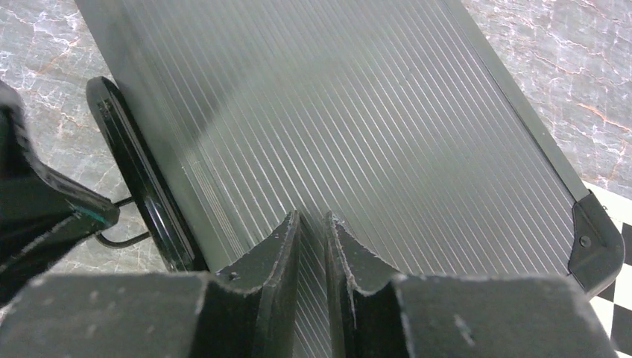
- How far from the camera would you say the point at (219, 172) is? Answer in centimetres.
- 15.3 centimeters
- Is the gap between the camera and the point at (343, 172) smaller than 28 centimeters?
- Yep
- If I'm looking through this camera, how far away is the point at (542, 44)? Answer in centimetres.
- 32.2 centimeters
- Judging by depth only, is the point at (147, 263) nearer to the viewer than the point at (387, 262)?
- Nope
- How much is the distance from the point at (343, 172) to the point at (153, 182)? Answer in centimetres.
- 9.1 centimeters
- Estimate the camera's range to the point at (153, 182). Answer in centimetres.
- 15.1 centimeters
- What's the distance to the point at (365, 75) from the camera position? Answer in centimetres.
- 17.4 centimeters
